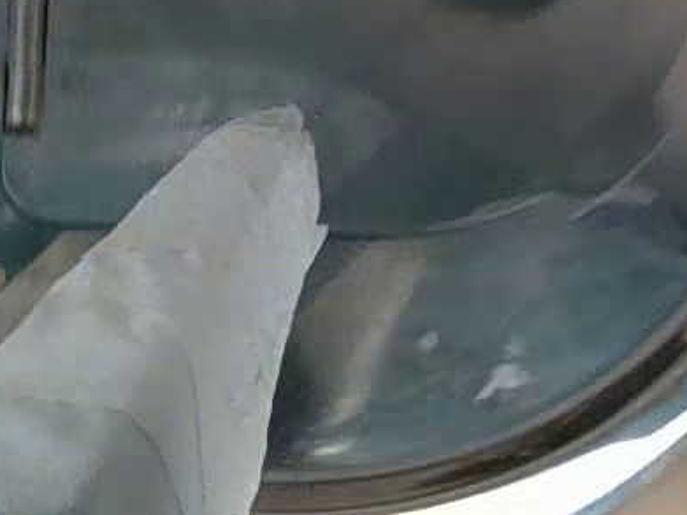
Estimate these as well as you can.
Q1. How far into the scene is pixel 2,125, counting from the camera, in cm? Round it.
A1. I'd estimate 20 centimetres.

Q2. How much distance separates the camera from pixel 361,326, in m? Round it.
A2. 0.21 metres from the camera.

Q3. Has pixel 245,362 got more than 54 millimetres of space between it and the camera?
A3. yes

